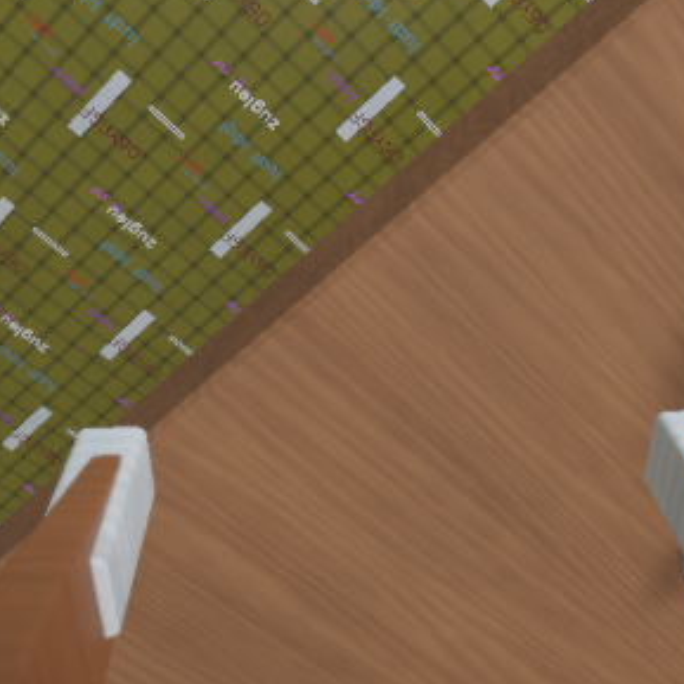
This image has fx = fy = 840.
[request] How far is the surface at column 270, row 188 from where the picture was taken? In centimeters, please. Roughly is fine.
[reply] 107 cm
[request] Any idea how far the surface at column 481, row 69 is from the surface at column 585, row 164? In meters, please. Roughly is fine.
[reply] 0.85 m
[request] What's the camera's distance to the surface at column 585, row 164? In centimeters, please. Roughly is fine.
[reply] 20 cm
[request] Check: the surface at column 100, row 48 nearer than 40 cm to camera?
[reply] No
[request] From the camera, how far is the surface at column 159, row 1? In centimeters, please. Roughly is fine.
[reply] 94 cm
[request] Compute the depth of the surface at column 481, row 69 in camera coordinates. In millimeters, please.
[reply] 992 mm
